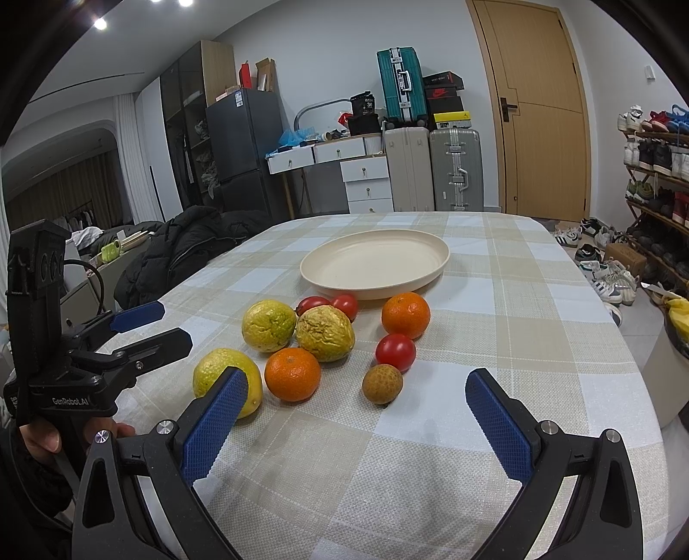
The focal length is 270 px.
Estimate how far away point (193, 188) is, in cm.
247.9
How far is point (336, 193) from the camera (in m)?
2.409
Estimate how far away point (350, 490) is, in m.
0.124
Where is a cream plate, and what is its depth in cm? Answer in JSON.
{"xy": [379, 263], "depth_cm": 38.9}
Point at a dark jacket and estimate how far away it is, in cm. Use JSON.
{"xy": [183, 246], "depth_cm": 75.2}
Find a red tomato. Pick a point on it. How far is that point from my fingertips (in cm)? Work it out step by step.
Where the fingertips would meet: at (359, 371), depth ≈ 12.9 cm
Red tomato: at (395, 350), depth ≈ 19.1 cm
Forward = object depth - fingertip depth = 19.1 - 12.9 = 6.2 cm
Right of the fingertips ≈ 2.8 cm
Down from the fingertips ≈ 0.2 cm
Total distance = √(forward² + right² + down²) = √(6.2² + 2.8² + 0.2²) = 6.8 cm
